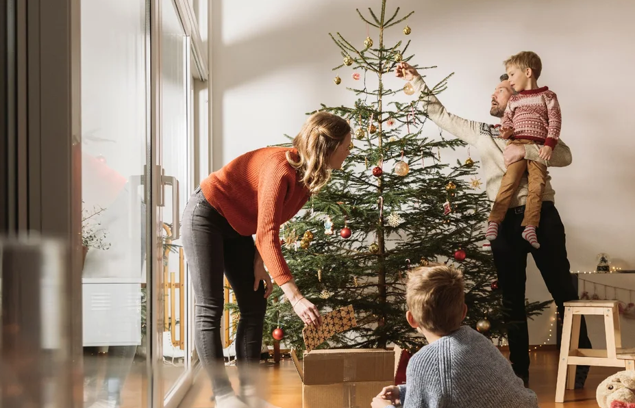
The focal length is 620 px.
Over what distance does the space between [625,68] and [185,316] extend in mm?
3426

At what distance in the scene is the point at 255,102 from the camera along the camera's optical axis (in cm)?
405

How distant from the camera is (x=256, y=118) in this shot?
4.04 meters

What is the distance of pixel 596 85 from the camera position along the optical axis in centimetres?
427

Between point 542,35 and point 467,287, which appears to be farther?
point 542,35

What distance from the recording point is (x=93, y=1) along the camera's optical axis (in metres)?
1.36

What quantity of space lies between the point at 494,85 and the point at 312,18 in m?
1.31

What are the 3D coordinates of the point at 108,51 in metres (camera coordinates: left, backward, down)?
(0.50, -1.51, -0.37)

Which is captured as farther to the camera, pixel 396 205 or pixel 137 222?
pixel 396 205

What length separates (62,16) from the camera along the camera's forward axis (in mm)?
1045

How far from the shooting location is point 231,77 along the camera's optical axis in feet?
13.3

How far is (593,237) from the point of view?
4.20 meters

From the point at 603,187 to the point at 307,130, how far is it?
10.3ft

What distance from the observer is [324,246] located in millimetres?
2752

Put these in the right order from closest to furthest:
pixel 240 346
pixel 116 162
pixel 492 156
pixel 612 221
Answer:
pixel 116 162
pixel 240 346
pixel 492 156
pixel 612 221

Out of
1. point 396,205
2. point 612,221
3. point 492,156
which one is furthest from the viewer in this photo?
point 612,221

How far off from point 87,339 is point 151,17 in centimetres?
119

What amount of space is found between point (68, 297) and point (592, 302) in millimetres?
2909

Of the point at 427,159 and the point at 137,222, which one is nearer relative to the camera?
the point at 137,222

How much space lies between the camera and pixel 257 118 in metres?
4.04

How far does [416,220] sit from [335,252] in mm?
387

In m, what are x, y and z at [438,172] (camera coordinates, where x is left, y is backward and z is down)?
(-0.56, -2.82, -0.14)

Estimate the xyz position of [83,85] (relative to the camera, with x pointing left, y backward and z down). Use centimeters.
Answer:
(45, -120, -23)
